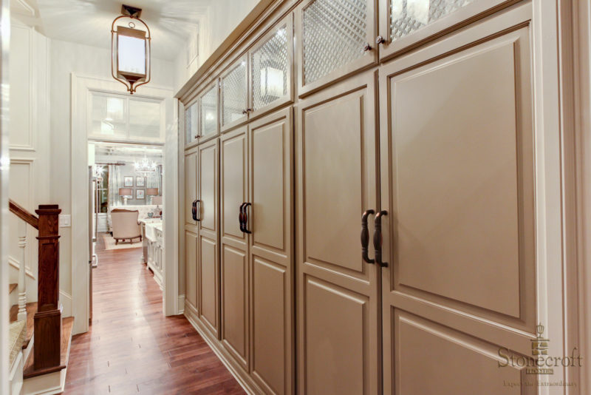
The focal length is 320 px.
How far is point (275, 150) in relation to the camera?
1.94 meters

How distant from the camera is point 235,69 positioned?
8.34 feet

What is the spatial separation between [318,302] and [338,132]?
841 mm

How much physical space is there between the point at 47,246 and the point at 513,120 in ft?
9.67

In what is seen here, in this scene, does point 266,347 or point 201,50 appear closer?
point 266,347

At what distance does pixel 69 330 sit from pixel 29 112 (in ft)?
6.98

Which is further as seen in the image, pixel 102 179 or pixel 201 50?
pixel 102 179

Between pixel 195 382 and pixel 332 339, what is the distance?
1528mm

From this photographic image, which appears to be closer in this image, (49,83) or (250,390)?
(250,390)

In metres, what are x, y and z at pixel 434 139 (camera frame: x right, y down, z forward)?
(0.46, -0.19, 1.05)

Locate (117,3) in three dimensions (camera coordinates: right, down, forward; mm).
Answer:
(-1496, -1633, 2688)

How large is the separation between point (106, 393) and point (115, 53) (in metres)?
2.44

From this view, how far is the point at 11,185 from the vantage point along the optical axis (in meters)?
3.09

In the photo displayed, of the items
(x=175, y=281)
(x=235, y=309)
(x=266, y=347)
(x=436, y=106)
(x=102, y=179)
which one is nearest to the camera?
(x=436, y=106)

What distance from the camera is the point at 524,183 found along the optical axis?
84 centimetres

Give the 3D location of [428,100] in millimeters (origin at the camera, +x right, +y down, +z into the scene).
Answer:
(446, -323, 1067)

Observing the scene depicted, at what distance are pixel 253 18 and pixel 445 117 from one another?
161cm

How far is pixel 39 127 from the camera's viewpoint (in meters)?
3.14

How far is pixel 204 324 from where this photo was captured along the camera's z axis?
3221mm

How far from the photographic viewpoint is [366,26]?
1.31 meters

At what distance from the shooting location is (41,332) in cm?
234

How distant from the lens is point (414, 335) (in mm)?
1127

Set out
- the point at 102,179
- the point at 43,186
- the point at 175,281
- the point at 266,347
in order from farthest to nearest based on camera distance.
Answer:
the point at 102,179 → the point at 175,281 → the point at 43,186 → the point at 266,347
